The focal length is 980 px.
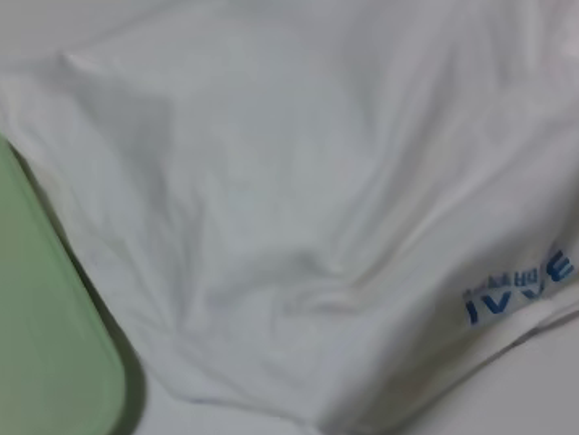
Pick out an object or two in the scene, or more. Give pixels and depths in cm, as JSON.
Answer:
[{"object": "shirt", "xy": [358, 172], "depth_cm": 47.0}]

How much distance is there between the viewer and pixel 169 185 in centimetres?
47.5

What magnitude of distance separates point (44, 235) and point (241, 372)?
4.90 inches

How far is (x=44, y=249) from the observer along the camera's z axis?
46.9cm

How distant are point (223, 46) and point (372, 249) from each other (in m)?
0.139

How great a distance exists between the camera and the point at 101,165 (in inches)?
18.94

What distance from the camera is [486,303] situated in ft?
1.396

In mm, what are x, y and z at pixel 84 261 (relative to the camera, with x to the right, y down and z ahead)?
(-98, 21, 465)

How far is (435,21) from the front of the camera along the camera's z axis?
49.2 cm

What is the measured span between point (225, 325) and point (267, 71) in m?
0.133

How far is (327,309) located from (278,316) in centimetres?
2.6

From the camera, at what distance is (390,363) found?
1.254 ft

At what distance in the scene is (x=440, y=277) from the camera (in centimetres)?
38.6

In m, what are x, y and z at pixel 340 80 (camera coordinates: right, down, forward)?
(0.025, -0.068, 0.487)

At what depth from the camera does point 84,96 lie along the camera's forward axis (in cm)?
49.4
